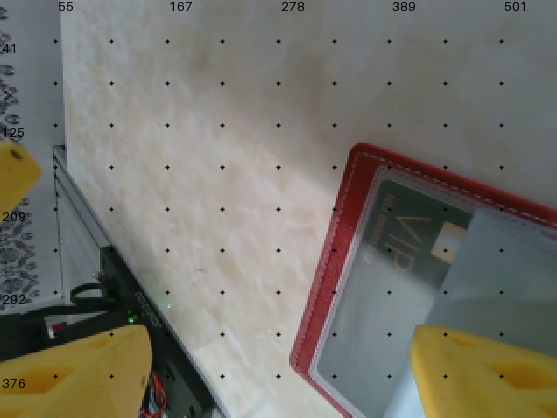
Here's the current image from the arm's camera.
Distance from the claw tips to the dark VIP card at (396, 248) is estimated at 48 mm.
